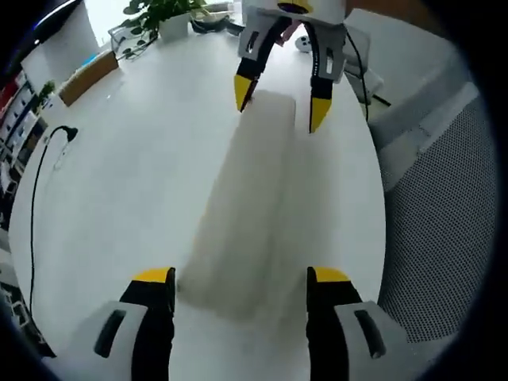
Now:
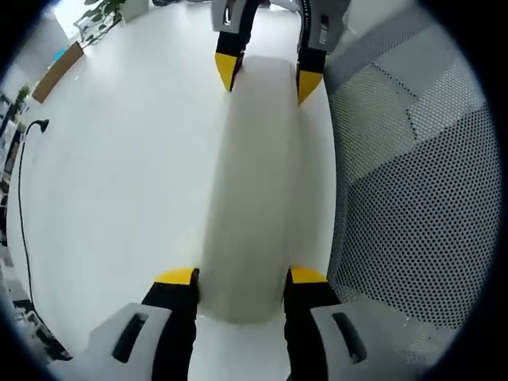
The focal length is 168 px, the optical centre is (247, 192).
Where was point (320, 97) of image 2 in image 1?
[375, 166]
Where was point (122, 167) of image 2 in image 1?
[194, 223]
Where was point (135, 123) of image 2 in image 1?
[206, 172]
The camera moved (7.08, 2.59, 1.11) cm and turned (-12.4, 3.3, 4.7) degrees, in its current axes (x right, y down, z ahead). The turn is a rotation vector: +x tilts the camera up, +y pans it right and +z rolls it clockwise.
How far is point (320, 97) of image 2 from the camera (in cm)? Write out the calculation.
Same point in image 1: (375, 166)
Lens distortion: too large to triangulate
Estimated depth ≈ 16.0 cm
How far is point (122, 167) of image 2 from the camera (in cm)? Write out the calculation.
Same point in image 1: (194, 223)
Lens distortion: too large to triangulate
Estimated depth ≈ 13.4 cm
